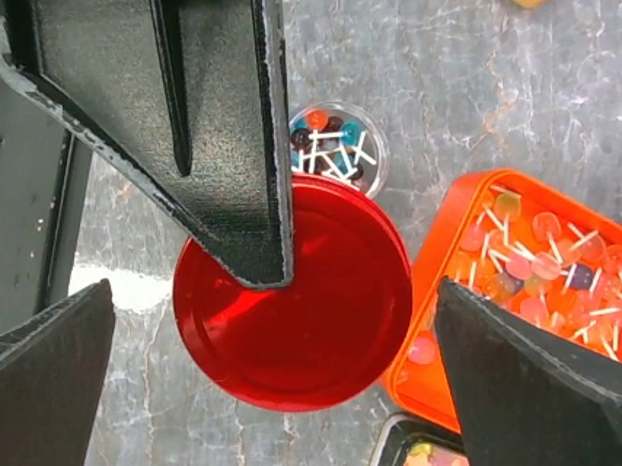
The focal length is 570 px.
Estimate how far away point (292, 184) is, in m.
0.144
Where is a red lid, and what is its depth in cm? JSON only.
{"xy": [302, 345], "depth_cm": 15.0}
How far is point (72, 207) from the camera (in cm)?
42.3
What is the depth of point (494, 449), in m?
0.110
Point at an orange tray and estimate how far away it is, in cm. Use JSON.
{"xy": [418, 388], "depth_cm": 44.5}
